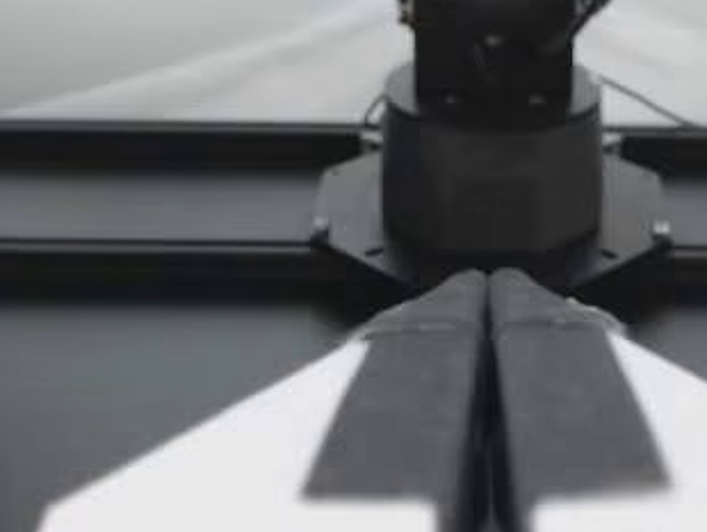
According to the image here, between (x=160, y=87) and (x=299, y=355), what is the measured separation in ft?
1.132

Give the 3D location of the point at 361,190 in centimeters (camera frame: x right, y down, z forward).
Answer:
(0.5, -4.2, 80.9)

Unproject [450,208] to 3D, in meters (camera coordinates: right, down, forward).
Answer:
(0.048, -0.028, 0.719)

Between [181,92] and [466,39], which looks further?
[181,92]

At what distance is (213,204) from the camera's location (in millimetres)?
868

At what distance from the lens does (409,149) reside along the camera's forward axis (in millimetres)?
723

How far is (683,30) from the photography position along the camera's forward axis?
932 millimetres

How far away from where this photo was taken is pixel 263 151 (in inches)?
36.18

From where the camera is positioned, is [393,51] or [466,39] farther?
[393,51]

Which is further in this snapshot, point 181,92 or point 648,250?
point 181,92

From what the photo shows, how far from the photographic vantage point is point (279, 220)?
84.6 centimetres

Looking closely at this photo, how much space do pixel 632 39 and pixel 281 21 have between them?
9.19 inches

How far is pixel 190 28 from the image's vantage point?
0.983 metres

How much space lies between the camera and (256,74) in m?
0.996

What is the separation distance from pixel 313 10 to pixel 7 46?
8.04 inches

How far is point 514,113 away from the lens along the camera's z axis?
27.71 inches

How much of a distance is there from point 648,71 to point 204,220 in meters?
0.313

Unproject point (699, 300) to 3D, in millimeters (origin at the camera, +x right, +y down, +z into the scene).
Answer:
(179, 18, 745)

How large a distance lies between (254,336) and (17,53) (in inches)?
14.04

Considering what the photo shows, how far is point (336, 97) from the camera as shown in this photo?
39.44 inches
